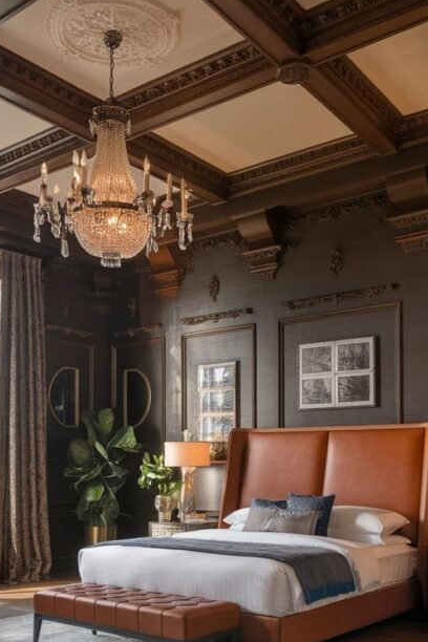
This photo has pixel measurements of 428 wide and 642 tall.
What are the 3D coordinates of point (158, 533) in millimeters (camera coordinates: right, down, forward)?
(-510, 1961, 7539)

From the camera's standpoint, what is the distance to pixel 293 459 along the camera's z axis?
23.2ft

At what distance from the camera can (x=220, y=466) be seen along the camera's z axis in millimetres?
7790

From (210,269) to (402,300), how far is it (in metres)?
2.15

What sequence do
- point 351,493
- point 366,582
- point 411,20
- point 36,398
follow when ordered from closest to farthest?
point 411,20 → point 366,582 → point 351,493 → point 36,398

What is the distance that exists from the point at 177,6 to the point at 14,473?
4722 mm

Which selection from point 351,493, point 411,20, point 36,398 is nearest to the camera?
point 411,20

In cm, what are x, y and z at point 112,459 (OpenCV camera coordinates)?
(-104, 142, 834)

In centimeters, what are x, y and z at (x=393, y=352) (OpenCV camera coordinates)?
(149, 27, 687)

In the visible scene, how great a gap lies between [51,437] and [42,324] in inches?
46.7

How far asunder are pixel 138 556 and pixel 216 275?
3468 mm

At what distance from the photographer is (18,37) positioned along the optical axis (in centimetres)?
494

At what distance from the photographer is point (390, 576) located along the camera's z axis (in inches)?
230

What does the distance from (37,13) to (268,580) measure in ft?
11.6

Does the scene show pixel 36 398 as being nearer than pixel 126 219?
No

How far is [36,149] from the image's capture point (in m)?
6.51

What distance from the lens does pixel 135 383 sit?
8.78 meters

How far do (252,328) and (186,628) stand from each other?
380 centimetres

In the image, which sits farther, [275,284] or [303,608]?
[275,284]

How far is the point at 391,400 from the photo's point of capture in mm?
6847

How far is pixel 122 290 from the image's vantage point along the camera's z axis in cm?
901

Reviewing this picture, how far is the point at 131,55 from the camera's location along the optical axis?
5.11m

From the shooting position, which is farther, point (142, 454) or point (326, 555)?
point (142, 454)
